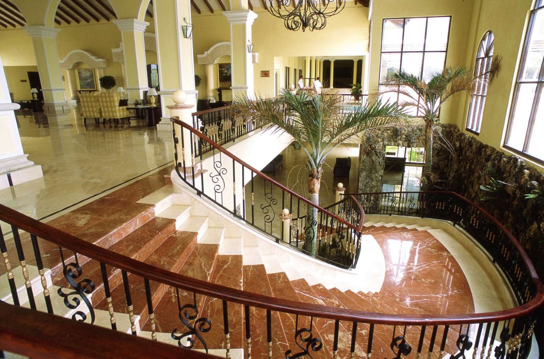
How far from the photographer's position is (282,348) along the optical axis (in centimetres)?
272

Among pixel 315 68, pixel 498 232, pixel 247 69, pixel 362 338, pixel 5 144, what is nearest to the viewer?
pixel 362 338

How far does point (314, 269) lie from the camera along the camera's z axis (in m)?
4.58

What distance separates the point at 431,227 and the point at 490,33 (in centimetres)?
542

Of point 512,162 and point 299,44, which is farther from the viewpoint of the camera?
point 299,44

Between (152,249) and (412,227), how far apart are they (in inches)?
278

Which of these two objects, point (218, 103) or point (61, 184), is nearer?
point (61, 184)

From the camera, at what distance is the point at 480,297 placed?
495 centimetres

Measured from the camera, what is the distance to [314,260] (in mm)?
4605

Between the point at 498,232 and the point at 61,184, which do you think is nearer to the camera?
the point at 61,184

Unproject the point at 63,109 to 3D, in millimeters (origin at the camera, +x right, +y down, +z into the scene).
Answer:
(-7596, -2553, 11484)

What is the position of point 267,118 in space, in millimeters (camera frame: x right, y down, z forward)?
(-76, -1008, 5219)

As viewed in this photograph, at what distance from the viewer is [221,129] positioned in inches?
250

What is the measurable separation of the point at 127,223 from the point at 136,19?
8790mm

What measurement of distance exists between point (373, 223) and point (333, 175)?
6264 mm

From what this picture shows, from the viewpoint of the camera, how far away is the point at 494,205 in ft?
22.2

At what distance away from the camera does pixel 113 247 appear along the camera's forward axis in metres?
2.96

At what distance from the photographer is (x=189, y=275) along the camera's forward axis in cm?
305

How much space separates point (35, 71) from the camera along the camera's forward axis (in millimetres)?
18938

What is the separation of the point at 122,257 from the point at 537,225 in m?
6.53

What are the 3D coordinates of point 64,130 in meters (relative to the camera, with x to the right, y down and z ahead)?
(-5.67, -1.35, 8.62)

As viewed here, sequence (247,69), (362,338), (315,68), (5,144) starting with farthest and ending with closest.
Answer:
(315,68), (247,69), (5,144), (362,338)

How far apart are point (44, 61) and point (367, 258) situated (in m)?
11.9
